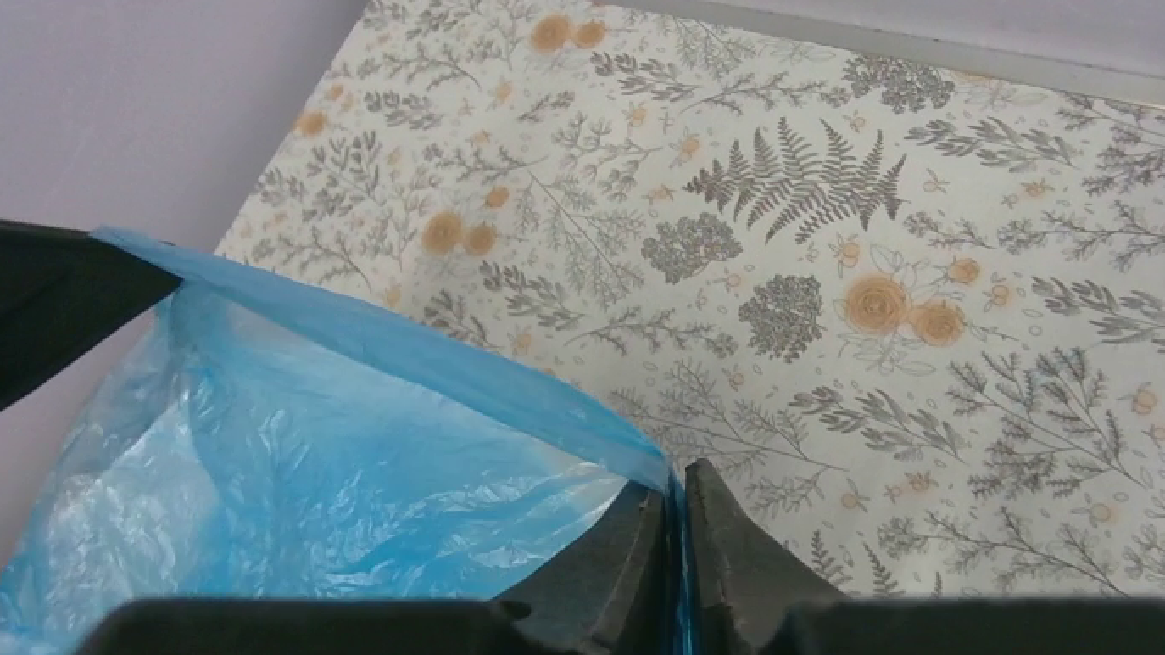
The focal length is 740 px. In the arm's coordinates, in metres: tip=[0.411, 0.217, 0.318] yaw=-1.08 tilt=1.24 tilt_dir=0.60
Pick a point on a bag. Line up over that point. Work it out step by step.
Bag: at (316, 455)
Spot straight below the gripper: (847, 584)
Offset right in the image ≈ -0.131 m
Offset up in the image ≈ 0.022 m
Image right, in the arm's axes = (cos(yaw), sin(yaw)) = (cos(-1.08), sin(-1.08)) = (0.471, -0.882)
Image up, in the arm's axes = (-sin(yaw), cos(yaw)) = (0.882, 0.471)
Move = offset right × image right + offset up × image up = -0.131 × (0.471, -0.882) + 0.022 × (0.882, 0.471) = (-0.042, 0.126) m
New position = tip + move = (0.411, 0.217) + (-0.042, 0.126) = (0.369, 0.343) m
Length of the move = √((-0.042)² + 0.126²) = 0.133 m
Lined up before the move (within 0.02 m)? 0.133 ≥ 0.02, so no
